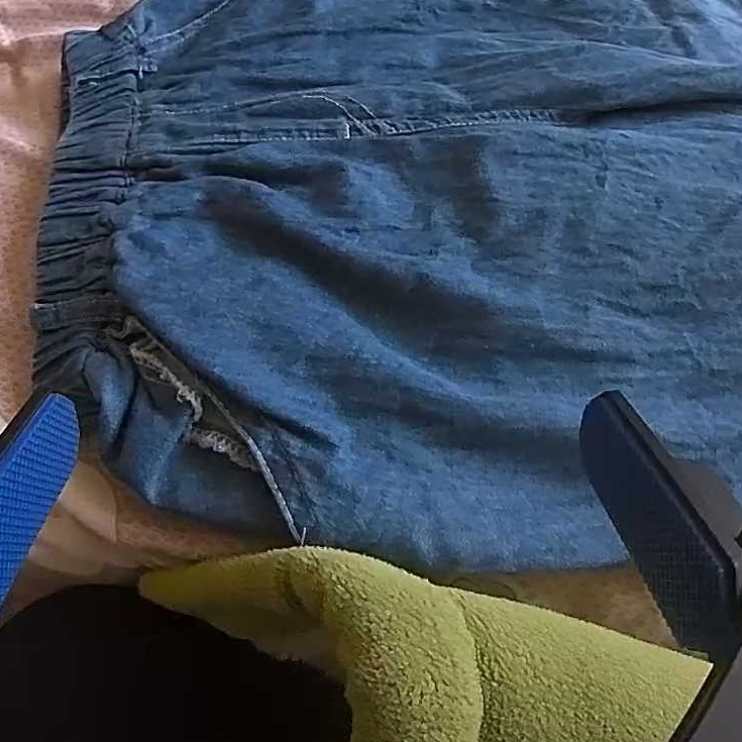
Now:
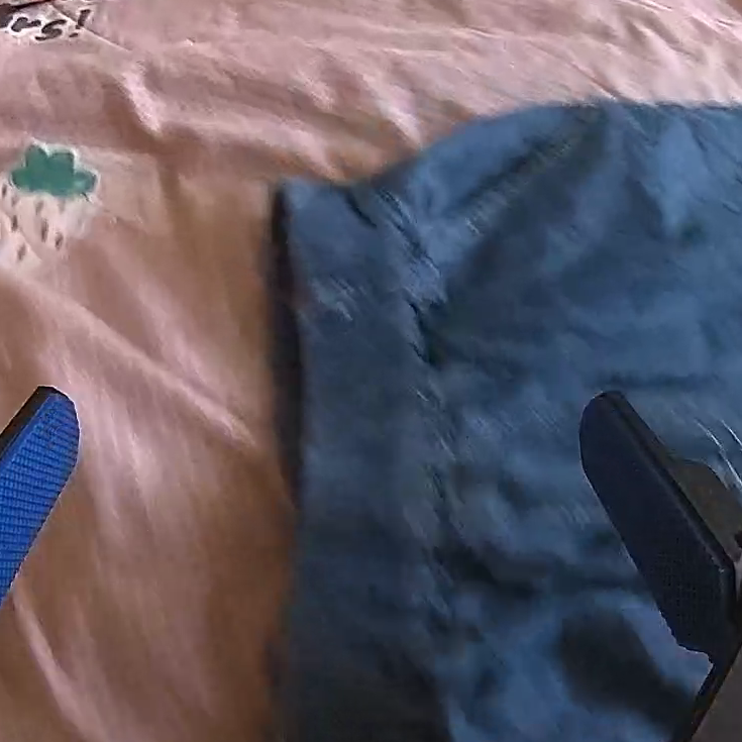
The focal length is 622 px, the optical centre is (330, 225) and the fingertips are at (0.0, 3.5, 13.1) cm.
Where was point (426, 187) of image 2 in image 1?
[147, 19]
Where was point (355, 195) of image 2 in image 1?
[104, 30]
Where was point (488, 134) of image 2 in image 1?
out of view
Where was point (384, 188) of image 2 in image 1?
[121, 23]
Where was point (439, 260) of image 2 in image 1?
[155, 54]
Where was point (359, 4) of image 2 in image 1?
out of view
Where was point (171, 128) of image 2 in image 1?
[15, 43]
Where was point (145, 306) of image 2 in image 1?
out of view
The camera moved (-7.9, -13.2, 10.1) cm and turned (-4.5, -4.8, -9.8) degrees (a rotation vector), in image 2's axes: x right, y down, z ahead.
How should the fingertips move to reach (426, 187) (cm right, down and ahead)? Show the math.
In image 1: (147, 19)
Lens distortion: too large to triangulate
Depth by eye ~ 19.8 cm
Right of the camera = (x - centre x) * depth / focal length = (426 - 330) * 19.8 / 622 = 3.1 cm
Down from the camera = (y - centre y) * depth / focal length = (187 - 225) * 19.8 / 622 = -1.2 cm
Offset = (right, down, depth) - fingertips = (3.1, -1.2, 19.8) - (0.0, 3.5, 13.1) = (3.1, -4.7, 6.7) cm
If I closed now, would that point be between the fingertips? no
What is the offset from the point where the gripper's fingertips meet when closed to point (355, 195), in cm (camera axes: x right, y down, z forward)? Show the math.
In image 1: (104, 30)
Lens distortion: too large to triangulate
Depth by eye ~ 19.6 cm
Right of the camera = (x - centre x) * depth / focal length = (355 - 330) * 19.6 / 622 = 0.8 cm
Down from the camera = (y - centre y) * depth / focal length = (195 - 225) * 19.6 / 622 = -0.9 cm
Offset = (right, down, depth) - fingertips = (0.8, -0.9, 19.6) - (0.0, 3.5, 13.1) = (0.8, -4.4, 6.5) cm
If I closed now, would that point be between the fingertips? no
